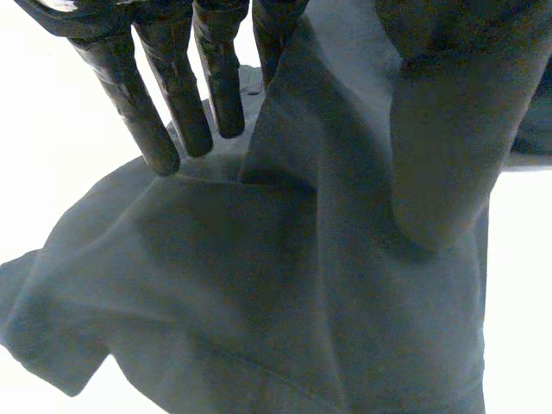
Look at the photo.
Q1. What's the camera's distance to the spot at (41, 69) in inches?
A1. Approx. 24.2 inches.

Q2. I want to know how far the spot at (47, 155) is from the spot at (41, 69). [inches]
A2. Approx. 9.2 inches.

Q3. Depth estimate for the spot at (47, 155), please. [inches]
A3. Approx. 19.5 inches.

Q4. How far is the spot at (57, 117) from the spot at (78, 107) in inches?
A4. Approx. 1.7 inches.

